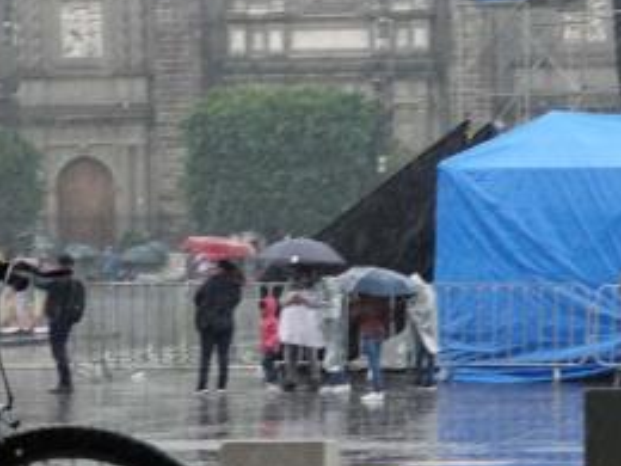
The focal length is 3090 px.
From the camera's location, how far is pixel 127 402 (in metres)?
26.1

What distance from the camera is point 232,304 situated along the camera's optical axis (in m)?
29.2

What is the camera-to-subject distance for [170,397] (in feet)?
88.9

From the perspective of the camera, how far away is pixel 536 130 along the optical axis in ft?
98.5

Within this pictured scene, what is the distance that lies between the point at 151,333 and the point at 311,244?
15.4 m

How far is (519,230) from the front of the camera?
29.0m

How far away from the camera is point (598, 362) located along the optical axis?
2891cm

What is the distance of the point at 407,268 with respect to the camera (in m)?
31.4

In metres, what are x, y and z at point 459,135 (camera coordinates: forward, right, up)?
(31.05, 1.50, 0.98)

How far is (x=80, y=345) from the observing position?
40.9 m

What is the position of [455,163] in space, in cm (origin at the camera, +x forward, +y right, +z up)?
(2974, 139, 67)

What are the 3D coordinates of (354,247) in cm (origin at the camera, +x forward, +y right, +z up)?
(3146, 45, -15)

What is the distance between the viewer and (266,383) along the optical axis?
97.4 ft
